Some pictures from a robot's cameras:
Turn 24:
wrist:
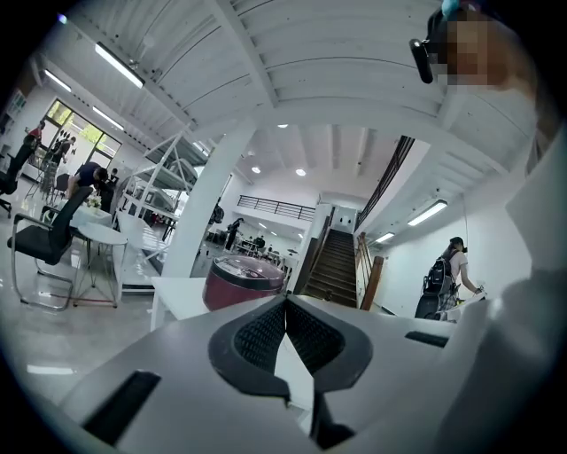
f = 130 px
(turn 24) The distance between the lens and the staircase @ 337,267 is 3.72 metres.
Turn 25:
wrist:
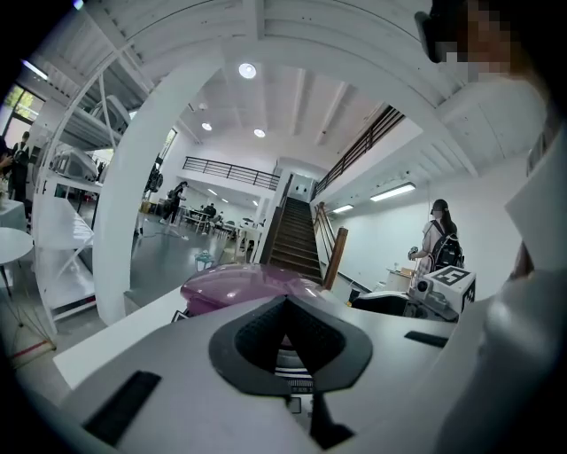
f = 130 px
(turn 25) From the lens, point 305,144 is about 6.56 metres away.
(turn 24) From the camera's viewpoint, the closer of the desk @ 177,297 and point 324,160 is the desk @ 177,297.
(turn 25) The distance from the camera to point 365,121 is 4.07 metres.
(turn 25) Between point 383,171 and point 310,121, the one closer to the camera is point 383,171.
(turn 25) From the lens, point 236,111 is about 5.07 metres away.
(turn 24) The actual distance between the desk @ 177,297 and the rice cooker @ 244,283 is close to 0.33 metres.
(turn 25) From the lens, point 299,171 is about 6.98 metres away.
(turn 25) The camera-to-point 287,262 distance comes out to 2.89 metres.
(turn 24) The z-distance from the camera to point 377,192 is 3.73 metres.
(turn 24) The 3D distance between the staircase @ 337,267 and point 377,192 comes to 2.73 metres.
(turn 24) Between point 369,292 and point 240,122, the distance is 3.55 metres.
